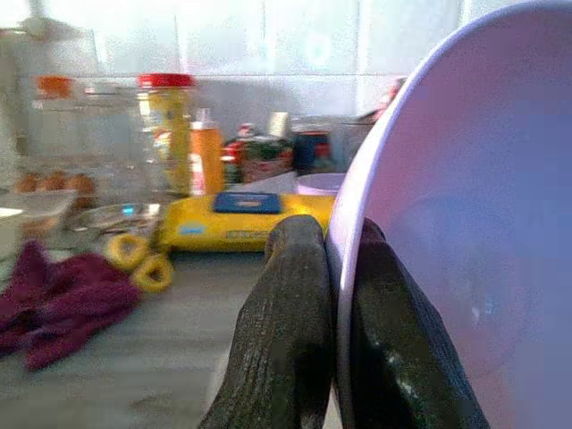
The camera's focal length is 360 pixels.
- the bowl seen at [447, 269] depth estimate (cm): 13.5
- farther item, the spot at pixel [377, 70] vs the spot at pixel [216, 221]: spot at pixel [377, 70]
- the spot at pixel [155, 156] camera range (cm): 70.1
- the spot at pixel [155, 156] / the bowl seen at [447, 269] distance (cm): 65.9
- camera depth of the spot at pixel [264, 120] (cm): 75.7
- the spot at pixel [329, 265] observed depth (cm): 7.6
